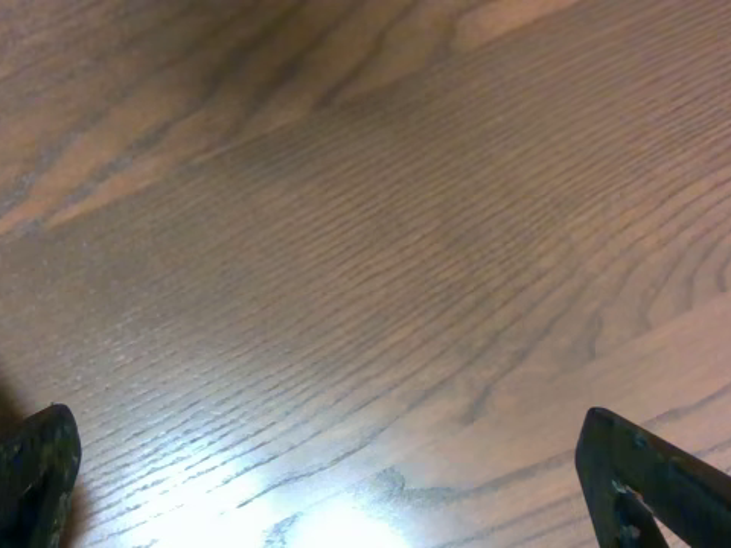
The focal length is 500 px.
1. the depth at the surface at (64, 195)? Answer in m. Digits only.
0.222
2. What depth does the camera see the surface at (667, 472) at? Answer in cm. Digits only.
7.8
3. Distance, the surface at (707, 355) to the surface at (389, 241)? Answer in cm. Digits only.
19.4
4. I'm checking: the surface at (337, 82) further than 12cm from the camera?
Yes.
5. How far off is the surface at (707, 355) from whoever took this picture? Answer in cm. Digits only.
29.3
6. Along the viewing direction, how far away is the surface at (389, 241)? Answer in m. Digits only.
0.254
